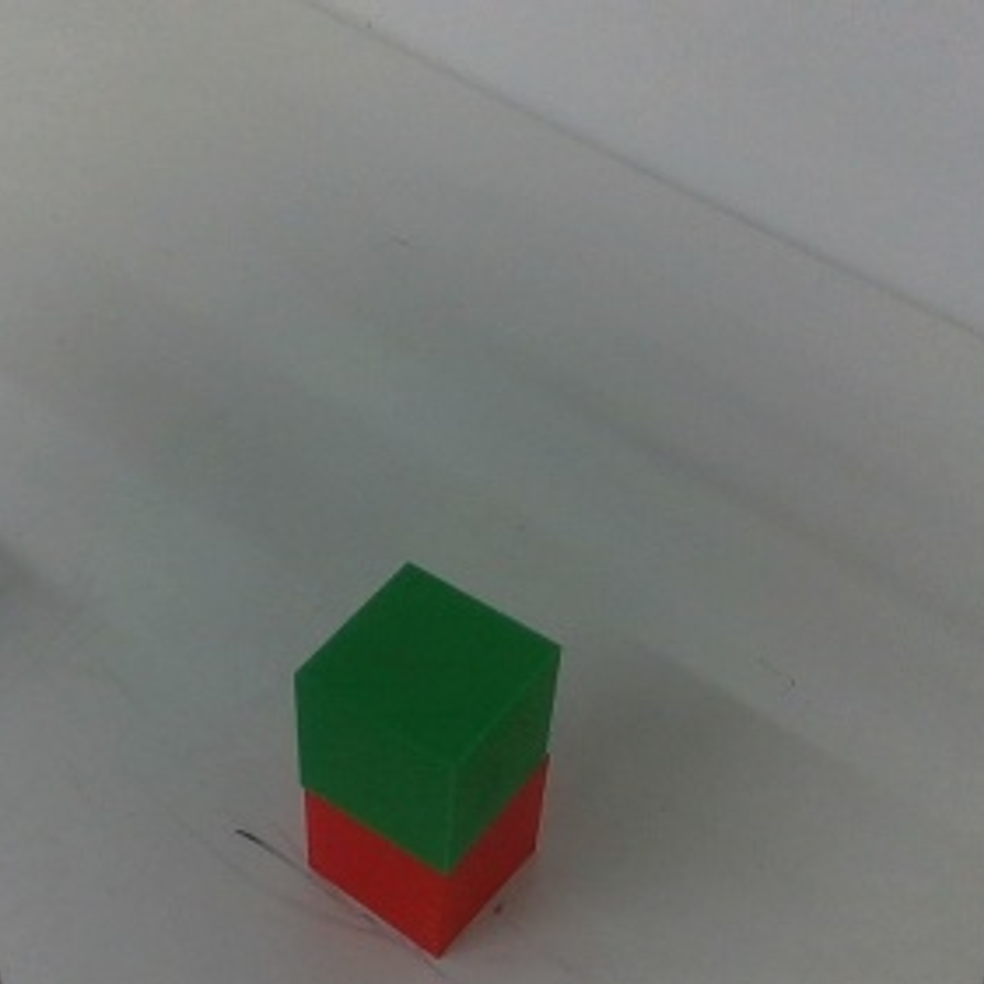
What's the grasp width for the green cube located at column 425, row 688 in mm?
I'd put it at 65 millimeters.

